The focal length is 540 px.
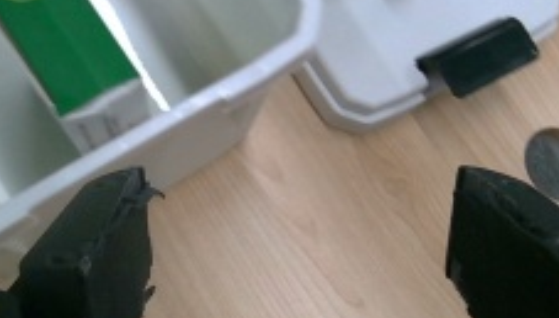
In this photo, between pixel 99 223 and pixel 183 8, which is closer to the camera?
pixel 99 223

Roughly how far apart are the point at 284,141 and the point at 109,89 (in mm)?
160

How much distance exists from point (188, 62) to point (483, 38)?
0.17m

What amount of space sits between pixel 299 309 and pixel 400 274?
2.45 inches

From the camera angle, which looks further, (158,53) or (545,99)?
(545,99)

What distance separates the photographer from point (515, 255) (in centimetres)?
7.9

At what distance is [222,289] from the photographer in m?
0.29

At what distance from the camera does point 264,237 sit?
0.977 ft

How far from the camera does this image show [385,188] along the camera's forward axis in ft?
1.05

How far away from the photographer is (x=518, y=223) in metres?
0.08

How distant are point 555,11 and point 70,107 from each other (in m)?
0.30

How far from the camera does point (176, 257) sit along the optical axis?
0.29 meters

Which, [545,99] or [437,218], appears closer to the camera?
[437,218]

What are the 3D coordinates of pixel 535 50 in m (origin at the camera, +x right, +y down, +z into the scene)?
(0.149, -0.063, 0.319)

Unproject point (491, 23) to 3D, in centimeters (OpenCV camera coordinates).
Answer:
(12.5, -8.0, 32.4)

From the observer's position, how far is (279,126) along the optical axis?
1.043 feet

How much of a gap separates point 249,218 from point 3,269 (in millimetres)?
132

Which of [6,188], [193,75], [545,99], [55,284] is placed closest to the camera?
[55,284]

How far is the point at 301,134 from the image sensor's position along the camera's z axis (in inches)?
12.56

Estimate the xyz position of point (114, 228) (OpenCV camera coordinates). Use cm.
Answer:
(-2.4, 1.0, 7.7)

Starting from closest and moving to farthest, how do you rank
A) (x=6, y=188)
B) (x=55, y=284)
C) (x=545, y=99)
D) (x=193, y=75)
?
(x=55, y=284) → (x=6, y=188) → (x=193, y=75) → (x=545, y=99)

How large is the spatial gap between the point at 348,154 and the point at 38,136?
17.7 centimetres

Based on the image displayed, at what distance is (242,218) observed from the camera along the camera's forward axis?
0.30m
